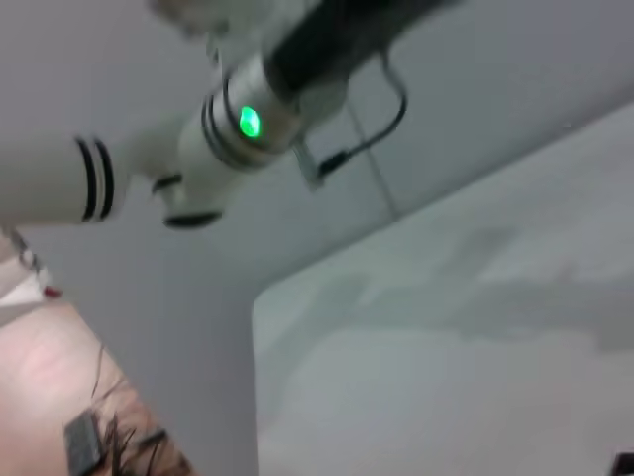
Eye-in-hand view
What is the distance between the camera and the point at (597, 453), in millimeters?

About 308 mm.

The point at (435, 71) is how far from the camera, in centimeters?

About 62 cm.

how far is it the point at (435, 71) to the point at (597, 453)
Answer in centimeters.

About 42 cm.

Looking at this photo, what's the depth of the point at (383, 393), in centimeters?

About 41 cm.

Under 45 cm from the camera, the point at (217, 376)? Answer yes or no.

No.

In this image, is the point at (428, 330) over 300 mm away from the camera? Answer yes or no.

Yes.

